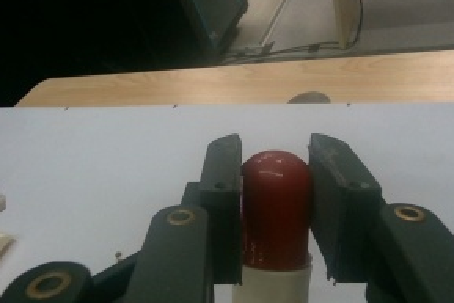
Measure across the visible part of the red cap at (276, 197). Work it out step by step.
Real size ≈ 3.3 cm
Endpoints: (276, 151), (276, 269)
Apparent size = 269 - 151 = 118 px
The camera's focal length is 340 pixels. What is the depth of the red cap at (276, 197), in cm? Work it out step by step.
Distance from the camera = focal length · real size / apparent size = 340 · 3.3 / 118 = 9.5 cm
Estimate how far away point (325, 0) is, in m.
1.835
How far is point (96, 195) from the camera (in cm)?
34.6
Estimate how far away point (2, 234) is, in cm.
35.0
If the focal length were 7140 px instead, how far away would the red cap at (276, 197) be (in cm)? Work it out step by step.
Distance from the camera = focal length · real size / apparent size = 7140 · 3.3 / 118 = 199.7 cm
